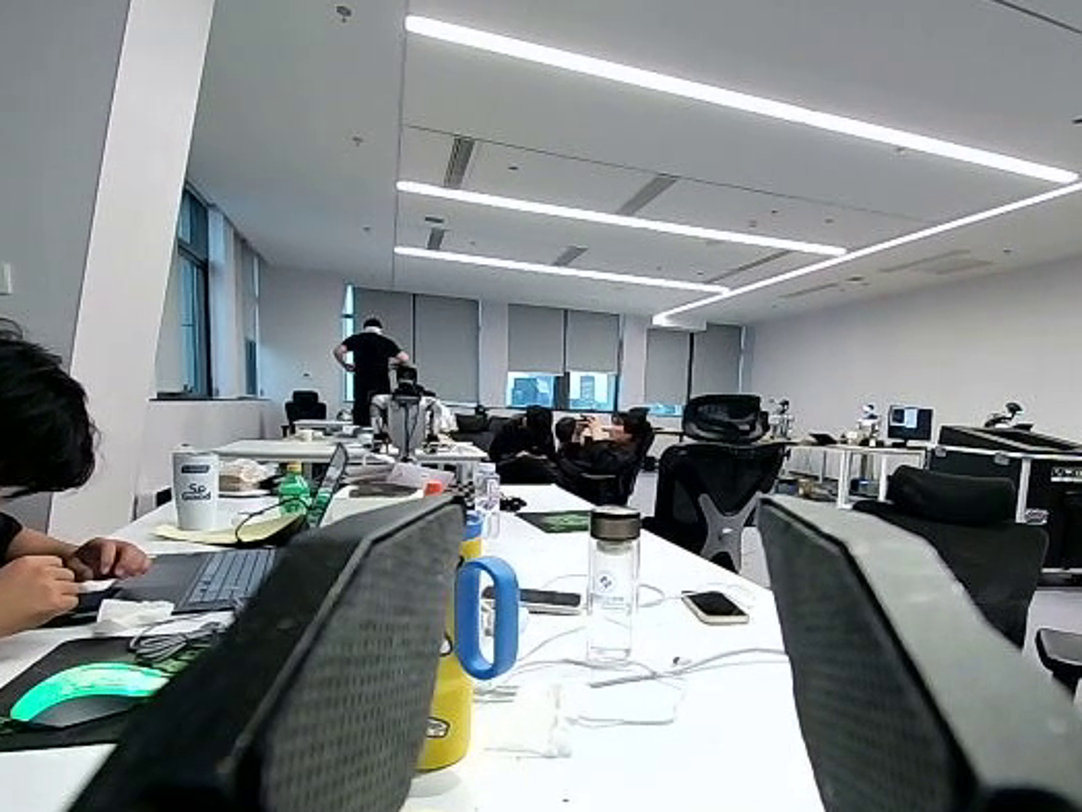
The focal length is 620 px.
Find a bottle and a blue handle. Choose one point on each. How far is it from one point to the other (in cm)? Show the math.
Bottle: pixel (616, 527), depth ~ 72.5 cm
Blue handle: pixel (473, 662), depth ~ 50.6 cm
Offset in the image plane ~ 14.9 cm
Depth offset = 72.5 - 50.6 = 21.9 cm
Distance = sqrt(offset in the image plane**2 + depth offset**2) = sqrt(14.9**2 + 21.9**2) = 26.5 cm
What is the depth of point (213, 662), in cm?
5.8
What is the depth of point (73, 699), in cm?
56.8
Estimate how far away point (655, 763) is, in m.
0.540
